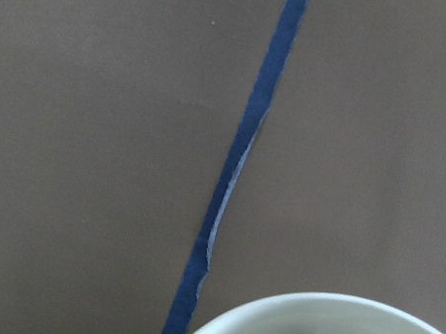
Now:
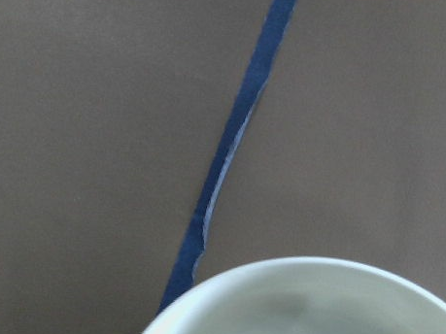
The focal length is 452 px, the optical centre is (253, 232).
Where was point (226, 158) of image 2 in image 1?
[230, 183]
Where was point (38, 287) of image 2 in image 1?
[47, 306]
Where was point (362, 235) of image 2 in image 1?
[359, 259]
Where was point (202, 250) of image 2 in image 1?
[206, 272]
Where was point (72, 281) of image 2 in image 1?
[80, 300]
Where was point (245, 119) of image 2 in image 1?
[247, 146]
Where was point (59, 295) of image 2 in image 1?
[68, 314]
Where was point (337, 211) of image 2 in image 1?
[335, 235]
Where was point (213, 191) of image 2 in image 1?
[216, 215]
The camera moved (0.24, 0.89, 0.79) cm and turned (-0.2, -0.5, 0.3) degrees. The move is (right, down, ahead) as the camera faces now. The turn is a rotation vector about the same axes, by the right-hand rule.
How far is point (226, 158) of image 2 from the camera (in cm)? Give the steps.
Same point in image 1: (230, 183)
Lens distortion: small
With the camera's turn undone = (230, 183) rotated by (0.2, 0.5, -0.3) degrees = (234, 182)
Shift in y = 182 - 158 = 24 px
Pixels from centre = 182 - 232 = -50 px
Depth = (focal length × move down - pixels from centre × move ahead) / shift = (452 × 0.89 - (-50) × 0.79) / 24 = (402.28 - (-39.5)) / 24 = 441.78 / 24 = 18.4 cm
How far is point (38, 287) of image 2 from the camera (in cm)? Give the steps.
Same point in image 1: (47, 306)
Lens distortion: small
With the camera's turn undone = (47, 306) rotated by (0.2, 0.5, -0.3) degrees = (52, 305)
Shift in y = 305 - 287 = 18 px
Pixels from centre = 305 - 232 = 73 px
Depth = (focal length × move down - pixels from centre × move ahead) / shift = (452 × 0.89 - 73 × 0.79) / 18 = (402.28 - 57.67) / 18 = 344.61 / 18 = 19.1 cm
